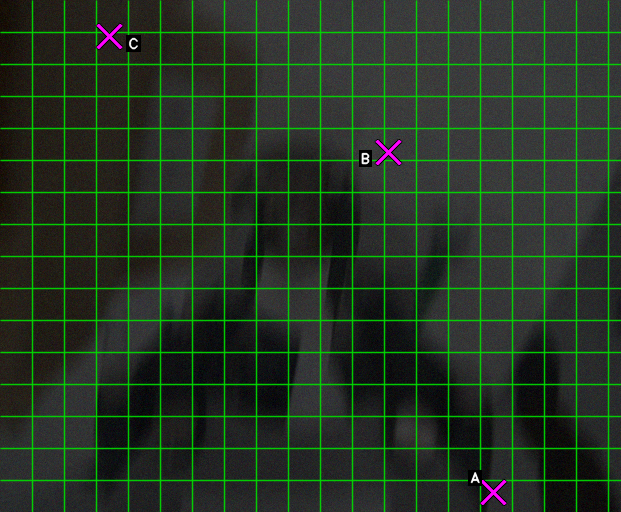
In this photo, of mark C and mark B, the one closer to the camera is mark C.
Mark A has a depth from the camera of 1024 millimetres.
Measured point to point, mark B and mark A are 1202 millimetres apart.
